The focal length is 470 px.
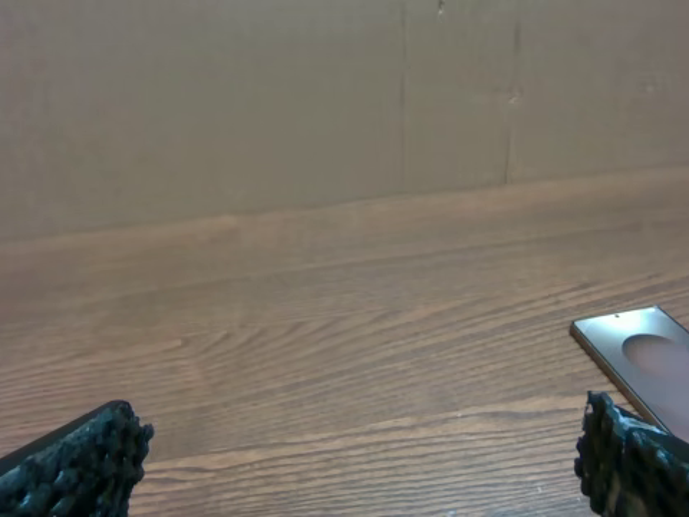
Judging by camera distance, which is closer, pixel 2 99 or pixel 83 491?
pixel 83 491

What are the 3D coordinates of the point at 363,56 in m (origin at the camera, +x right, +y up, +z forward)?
(0.024, 0.239, 0.551)

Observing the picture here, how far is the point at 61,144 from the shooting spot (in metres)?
0.559

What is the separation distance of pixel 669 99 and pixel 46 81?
78.2 centimetres

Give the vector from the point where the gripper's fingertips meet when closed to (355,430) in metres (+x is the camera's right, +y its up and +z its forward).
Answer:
(0.004, -0.078, 0.207)

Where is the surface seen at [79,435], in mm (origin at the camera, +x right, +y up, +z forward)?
(-44, -30, 79)

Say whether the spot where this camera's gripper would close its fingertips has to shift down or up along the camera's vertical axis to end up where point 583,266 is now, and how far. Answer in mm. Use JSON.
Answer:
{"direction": "up", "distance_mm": 26}

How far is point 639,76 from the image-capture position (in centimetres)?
59.7

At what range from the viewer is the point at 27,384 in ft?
1.207

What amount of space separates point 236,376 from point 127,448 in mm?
270

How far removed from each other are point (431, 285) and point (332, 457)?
203 millimetres

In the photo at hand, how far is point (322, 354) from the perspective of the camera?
1.213 ft

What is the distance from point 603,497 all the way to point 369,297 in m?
0.348

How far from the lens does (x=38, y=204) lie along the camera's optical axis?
1.925ft

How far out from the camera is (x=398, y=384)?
0.335 meters

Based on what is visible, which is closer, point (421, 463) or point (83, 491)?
point (83, 491)

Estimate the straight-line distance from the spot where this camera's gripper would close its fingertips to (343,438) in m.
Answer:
0.218

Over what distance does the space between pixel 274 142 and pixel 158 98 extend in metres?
0.140

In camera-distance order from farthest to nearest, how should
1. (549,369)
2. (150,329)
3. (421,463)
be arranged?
(150,329), (549,369), (421,463)

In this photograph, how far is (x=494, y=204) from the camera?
585 mm

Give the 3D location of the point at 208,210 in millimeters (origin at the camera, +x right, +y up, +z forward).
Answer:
(-175, 62, 615)

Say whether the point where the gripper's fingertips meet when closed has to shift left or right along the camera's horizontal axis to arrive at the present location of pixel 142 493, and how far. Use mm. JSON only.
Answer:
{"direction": "left", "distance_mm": 121}

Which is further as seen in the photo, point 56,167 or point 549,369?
point 56,167

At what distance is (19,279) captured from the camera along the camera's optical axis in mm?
515

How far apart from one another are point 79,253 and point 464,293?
0.441 metres

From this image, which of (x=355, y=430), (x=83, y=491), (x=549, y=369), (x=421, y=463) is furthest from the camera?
(x=549, y=369)

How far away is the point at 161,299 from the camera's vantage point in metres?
0.459
